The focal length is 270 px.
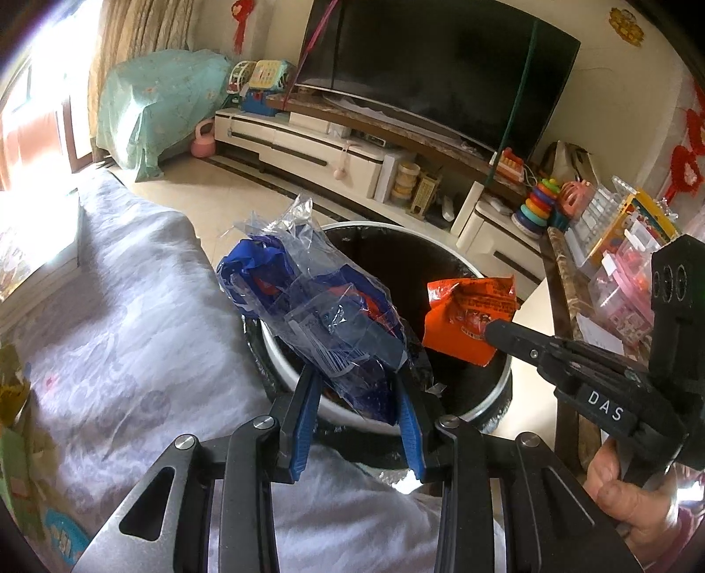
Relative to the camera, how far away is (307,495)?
12.0 cm

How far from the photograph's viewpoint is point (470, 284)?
6.90 inches

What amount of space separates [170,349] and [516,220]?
109.5 cm

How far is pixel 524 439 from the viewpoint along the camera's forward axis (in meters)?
0.063

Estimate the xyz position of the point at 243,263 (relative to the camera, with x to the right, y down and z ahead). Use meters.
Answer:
(-0.040, -0.013, 0.091)

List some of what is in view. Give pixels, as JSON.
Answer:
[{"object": "blue-and-clear wrapper", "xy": [317, 308]}]

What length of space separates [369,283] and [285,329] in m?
0.038

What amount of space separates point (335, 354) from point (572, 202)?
1121 mm

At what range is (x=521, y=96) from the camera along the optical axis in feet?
2.108

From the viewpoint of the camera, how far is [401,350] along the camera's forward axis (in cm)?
11.0

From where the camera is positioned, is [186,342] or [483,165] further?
[483,165]

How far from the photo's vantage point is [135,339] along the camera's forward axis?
14.7 cm

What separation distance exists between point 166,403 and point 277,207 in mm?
1113

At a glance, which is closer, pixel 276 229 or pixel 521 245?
pixel 276 229

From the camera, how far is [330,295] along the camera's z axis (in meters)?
0.102

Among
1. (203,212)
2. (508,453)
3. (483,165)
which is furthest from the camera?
(203,212)

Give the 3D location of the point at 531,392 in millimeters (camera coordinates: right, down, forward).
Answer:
(430, 225, 547)

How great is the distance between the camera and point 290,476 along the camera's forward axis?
0.212 feet
